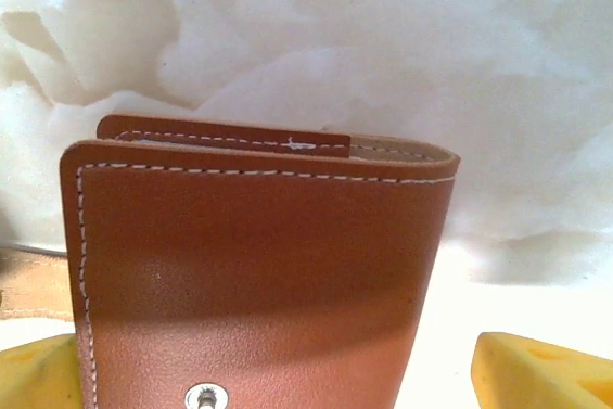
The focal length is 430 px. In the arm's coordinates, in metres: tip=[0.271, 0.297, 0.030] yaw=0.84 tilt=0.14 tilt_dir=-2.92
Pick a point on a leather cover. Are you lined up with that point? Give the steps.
Leather cover: pixel (248, 260)
Spot straight below the gripper: (284, 353)
Error right in the picture ≈ -0.006 m
Error up in the picture ≈ 0.027 m
Picture right, in the arm's axes = (cos(yaw), sin(yaw)) = (cos(0.84), sin(0.84)) = (0.667, 0.745)
Picture up, in the arm's axes = (-sin(yaw), cos(yaw)) = (-0.745, 0.667)
Move = error right * picture right + error up * picture up = -0.006 * (0.667, 0.745) + 0.027 * (-0.745, 0.667) = (-0.024, 0.014) m
New position = tip + move = (0.271, 0.297) + (-0.024, 0.014) = (0.247, 0.311) m
Length of the move = sqrt((-0.024)^2 + 0.014^2) = 0.028 m
Lined up (within 0.02 m)? 0.028 >= 0.02, so no
